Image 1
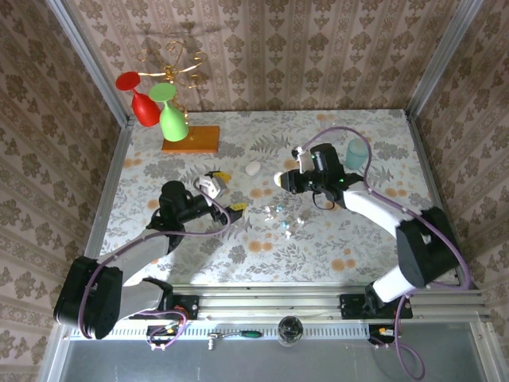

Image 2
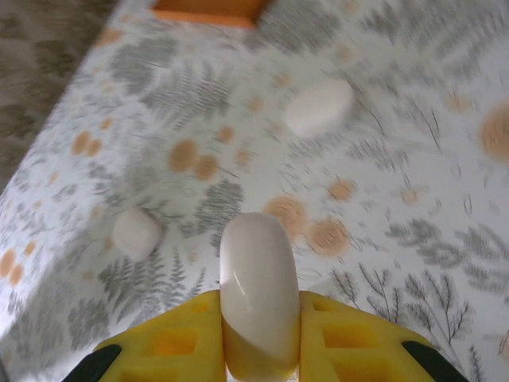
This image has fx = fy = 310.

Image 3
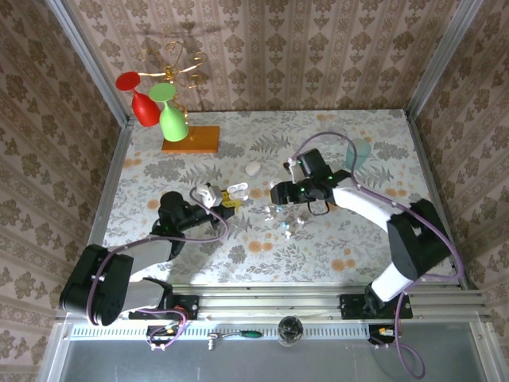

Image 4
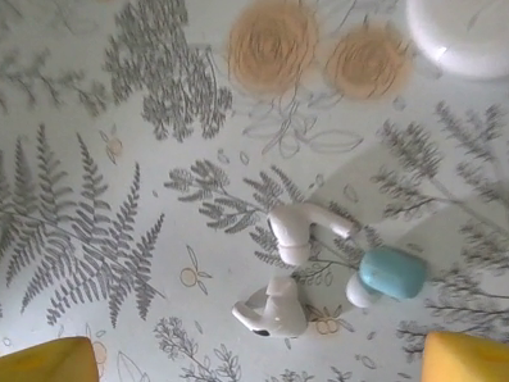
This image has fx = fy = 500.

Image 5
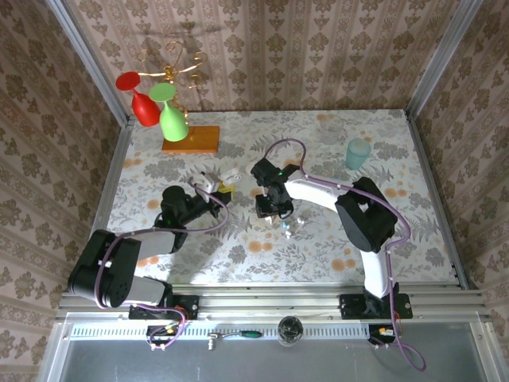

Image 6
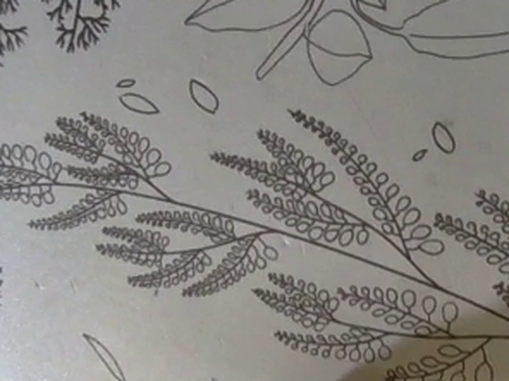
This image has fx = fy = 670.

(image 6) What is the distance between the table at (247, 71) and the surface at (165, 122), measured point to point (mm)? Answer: ~15mm
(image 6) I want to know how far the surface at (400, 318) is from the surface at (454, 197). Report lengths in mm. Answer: ~20mm
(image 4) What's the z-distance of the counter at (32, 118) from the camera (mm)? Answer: ~273mm
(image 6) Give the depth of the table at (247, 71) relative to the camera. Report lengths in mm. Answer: ~97mm
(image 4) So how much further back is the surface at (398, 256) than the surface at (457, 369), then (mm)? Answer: ~87mm
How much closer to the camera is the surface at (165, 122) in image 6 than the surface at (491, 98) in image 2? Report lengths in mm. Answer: 111mm
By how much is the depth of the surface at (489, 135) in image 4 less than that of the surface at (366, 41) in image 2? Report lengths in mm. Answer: 115mm
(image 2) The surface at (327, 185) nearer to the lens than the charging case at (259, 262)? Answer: no
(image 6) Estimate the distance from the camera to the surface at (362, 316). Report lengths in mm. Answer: ~102mm
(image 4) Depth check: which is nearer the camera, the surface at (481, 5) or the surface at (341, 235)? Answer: the surface at (481, 5)
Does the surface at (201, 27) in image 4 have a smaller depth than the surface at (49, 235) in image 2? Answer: yes
